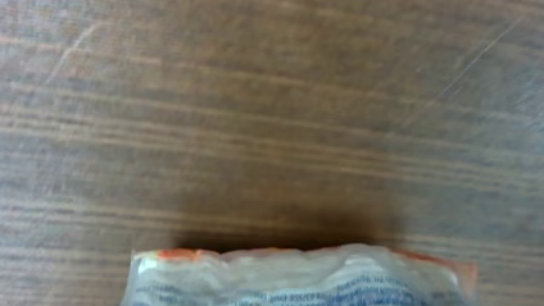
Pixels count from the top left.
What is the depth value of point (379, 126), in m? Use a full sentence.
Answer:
The range from the camera to point (379, 126) is 0.095 metres.
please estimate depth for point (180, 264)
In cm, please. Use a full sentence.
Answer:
Point (180, 264) sits 8.1 centimetres from the camera.
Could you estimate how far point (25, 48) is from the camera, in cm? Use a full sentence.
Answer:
The estimated depth of point (25, 48) from the camera is 8.8 centimetres.
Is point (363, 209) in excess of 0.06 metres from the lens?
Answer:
Yes
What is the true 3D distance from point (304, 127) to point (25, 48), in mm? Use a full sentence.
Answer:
The 3D distance between point (304, 127) and point (25, 48) comes to 59 millimetres.
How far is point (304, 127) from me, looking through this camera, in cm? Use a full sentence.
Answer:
The camera sees point (304, 127) at a depth of 9.5 centimetres.
